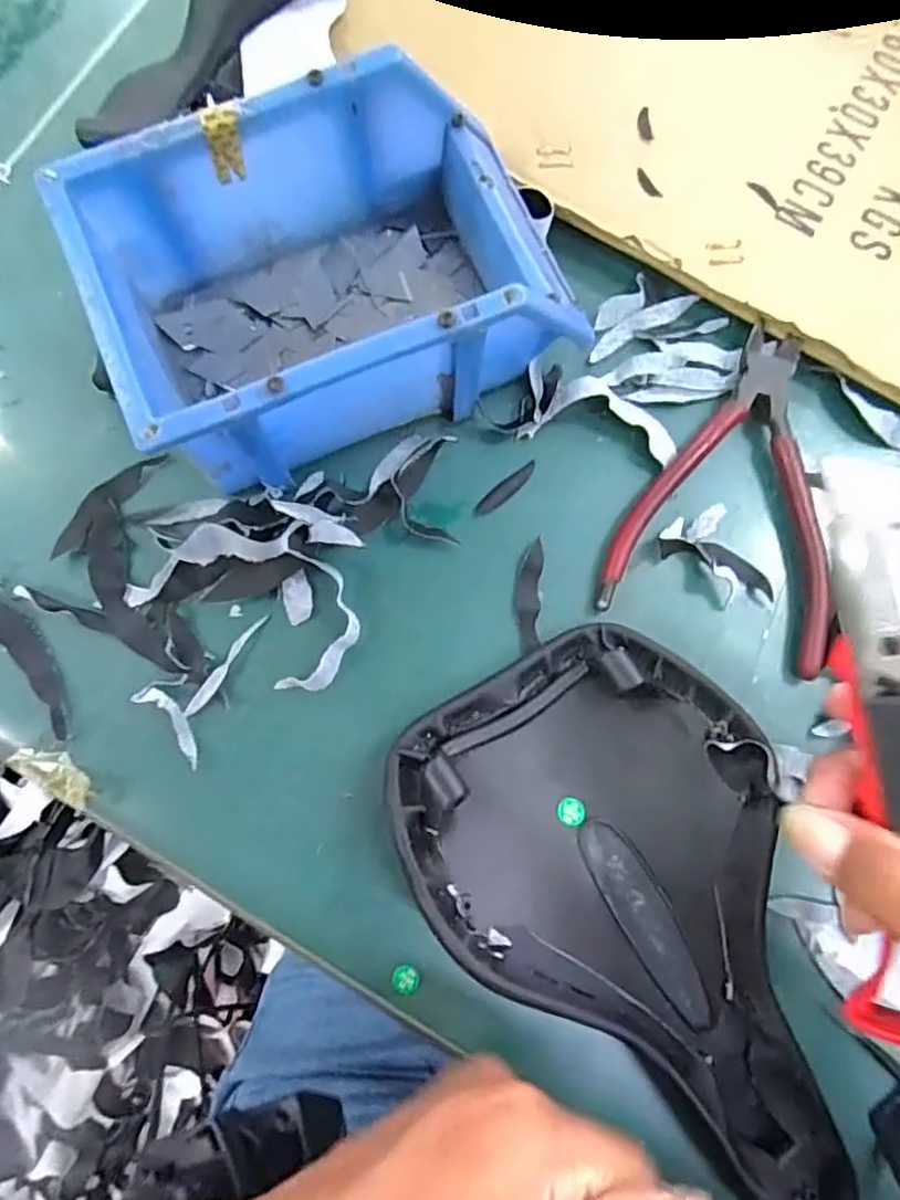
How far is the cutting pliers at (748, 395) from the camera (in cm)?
28.8
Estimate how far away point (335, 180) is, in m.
0.234
